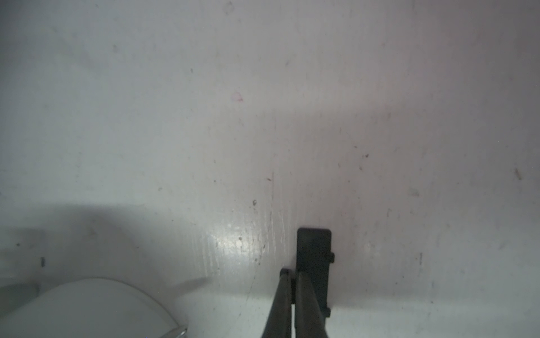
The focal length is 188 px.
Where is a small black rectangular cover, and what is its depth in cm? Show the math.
Location: (314, 248)
Edges: (295, 271), (329, 273)
Size in pixels = √((329 − 295)² + (273 − 271)²) = 34 px
Physical size ≈ 1.6 cm
Depth = focal length × physical size / size in pixels = 188 × 1.6 / 34 = 8.8 cm
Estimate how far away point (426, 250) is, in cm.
8.8
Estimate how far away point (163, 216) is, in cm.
9.8
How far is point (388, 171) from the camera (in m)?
0.085
